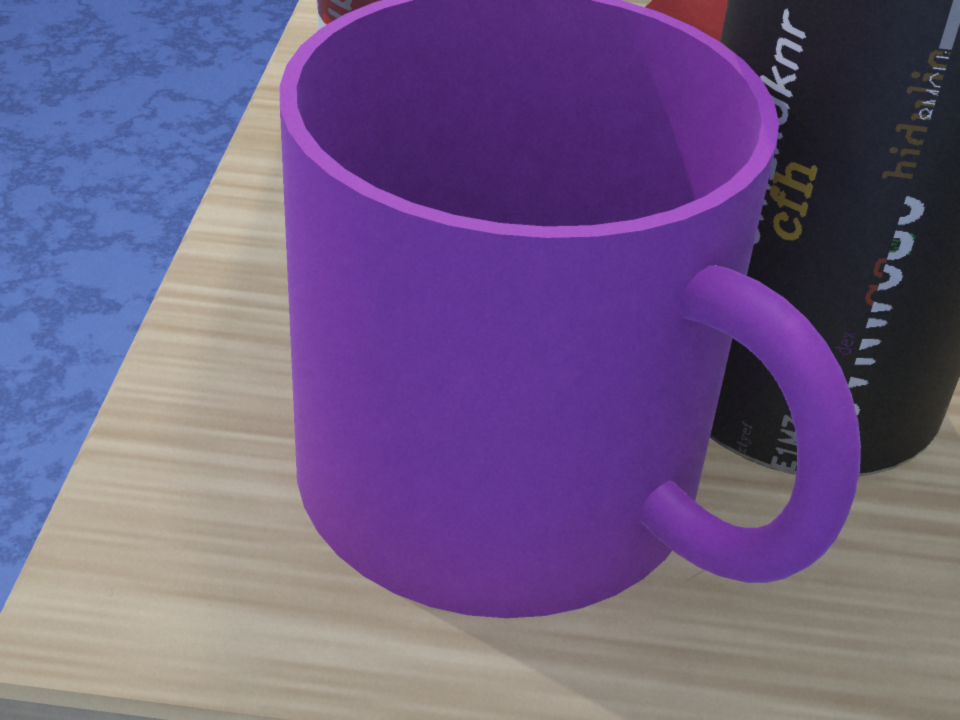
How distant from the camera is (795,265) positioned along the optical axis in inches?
10.39

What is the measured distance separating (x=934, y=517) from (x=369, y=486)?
12.6cm

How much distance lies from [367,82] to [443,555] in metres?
0.094

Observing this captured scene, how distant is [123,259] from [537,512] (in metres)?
1.675

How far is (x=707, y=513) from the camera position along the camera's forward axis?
0.834 ft

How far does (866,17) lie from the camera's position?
0.229 metres

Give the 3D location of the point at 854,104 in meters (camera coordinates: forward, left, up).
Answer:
(0.239, -0.066, 0.045)

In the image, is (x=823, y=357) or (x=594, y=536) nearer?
(x=823, y=357)

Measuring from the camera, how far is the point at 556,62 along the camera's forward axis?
281mm

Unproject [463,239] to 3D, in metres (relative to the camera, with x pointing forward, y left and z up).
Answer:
(0.209, 0.003, 0.019)

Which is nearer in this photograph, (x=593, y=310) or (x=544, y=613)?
(x=593, y=310)

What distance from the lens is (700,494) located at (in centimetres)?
29.5

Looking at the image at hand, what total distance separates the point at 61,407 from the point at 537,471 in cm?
146.3

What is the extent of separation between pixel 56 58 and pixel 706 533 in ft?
7.209

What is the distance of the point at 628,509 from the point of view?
0.836 ft

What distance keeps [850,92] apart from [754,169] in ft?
0.093

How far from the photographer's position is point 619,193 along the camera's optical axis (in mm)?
293

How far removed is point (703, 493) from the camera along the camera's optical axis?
295 millimetres

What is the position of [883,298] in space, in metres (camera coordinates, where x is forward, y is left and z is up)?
(0.263, -0.078, 0.012)

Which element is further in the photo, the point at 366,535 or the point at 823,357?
the point at 366,535

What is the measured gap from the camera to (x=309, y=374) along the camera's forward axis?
10.00 inches
